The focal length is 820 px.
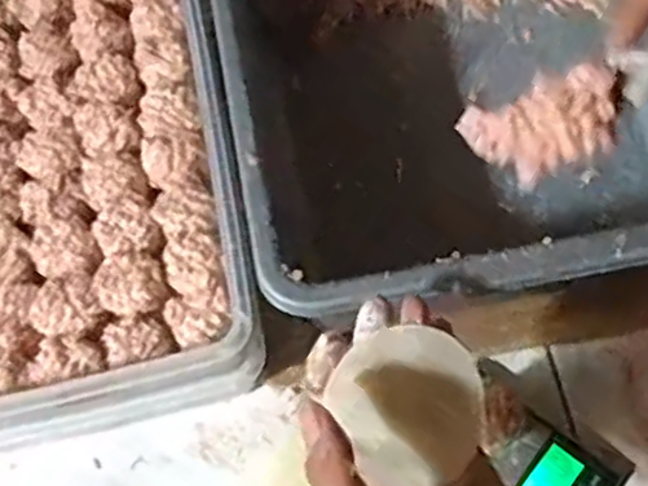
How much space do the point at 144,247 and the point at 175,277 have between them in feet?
0.08

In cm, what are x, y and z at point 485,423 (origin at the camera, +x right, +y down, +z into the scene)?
(9.2, 10.2, 46.7)

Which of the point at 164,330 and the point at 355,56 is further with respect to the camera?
the point at 355,56

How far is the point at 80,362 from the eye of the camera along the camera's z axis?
0.43 m

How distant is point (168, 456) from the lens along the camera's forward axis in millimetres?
514

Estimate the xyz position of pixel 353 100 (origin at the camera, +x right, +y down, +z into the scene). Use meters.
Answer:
(0.022, -0.106, 0.609)

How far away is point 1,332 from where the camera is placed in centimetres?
44.7

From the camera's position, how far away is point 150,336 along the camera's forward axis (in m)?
0.44

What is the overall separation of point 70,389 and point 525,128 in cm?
25.8

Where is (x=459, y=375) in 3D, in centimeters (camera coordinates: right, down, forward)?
(6.3, 6.2, 38.2)

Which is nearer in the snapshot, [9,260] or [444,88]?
[9,260]

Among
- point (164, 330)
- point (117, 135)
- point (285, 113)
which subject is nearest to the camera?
point (164, 330)

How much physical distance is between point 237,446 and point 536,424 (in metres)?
0.18

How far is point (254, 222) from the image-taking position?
16.93 inches

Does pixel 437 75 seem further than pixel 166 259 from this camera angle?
Yes

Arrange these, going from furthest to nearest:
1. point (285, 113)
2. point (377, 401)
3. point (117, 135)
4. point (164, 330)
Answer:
point (285, 113) > point (117, 135) > point (164, 330) > point (377, 401)

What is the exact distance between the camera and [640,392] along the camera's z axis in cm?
51.9

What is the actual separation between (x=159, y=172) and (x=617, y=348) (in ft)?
1.02

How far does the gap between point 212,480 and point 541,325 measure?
0.23 meters

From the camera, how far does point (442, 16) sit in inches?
24.62

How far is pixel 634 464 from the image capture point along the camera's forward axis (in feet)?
1.65

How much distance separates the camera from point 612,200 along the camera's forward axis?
558 millimetres

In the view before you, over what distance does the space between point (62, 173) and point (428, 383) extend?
253 mm
